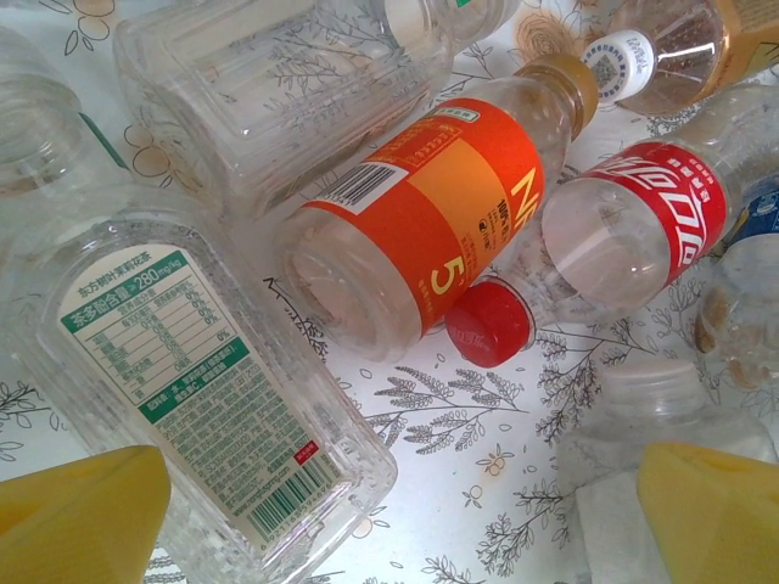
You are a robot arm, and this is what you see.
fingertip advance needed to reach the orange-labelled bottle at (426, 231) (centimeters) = 6.3
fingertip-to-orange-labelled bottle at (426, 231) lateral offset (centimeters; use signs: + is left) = -0.8
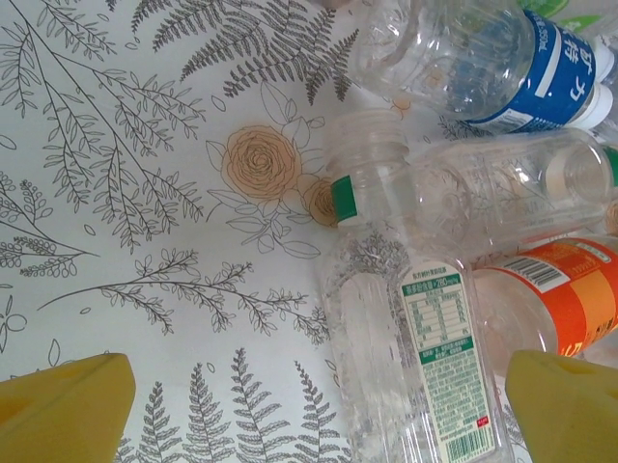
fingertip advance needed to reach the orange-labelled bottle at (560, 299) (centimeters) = 7.1
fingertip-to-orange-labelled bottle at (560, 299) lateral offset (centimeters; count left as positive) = -11.2
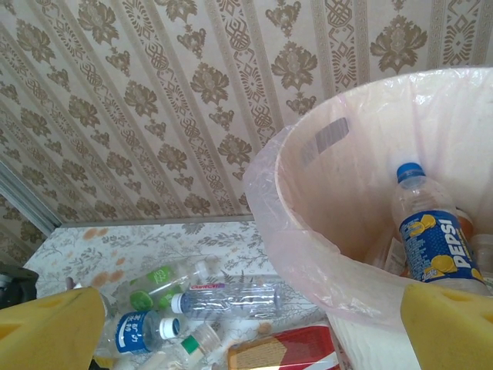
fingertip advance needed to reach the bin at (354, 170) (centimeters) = 28.6
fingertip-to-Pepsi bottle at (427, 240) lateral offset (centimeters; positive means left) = -17.2
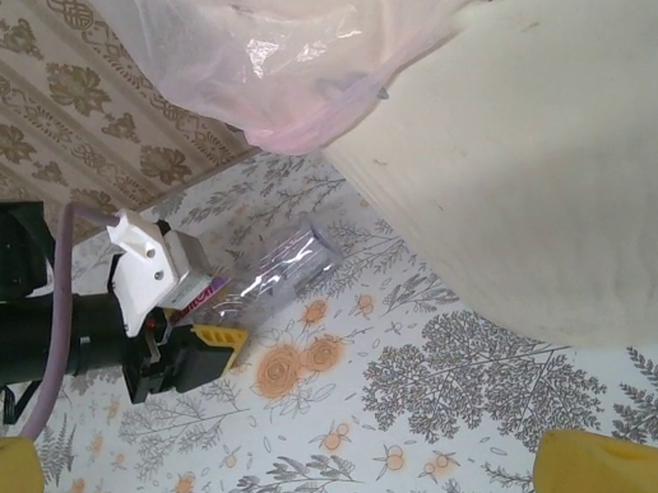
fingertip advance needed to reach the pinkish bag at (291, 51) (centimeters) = 6.6
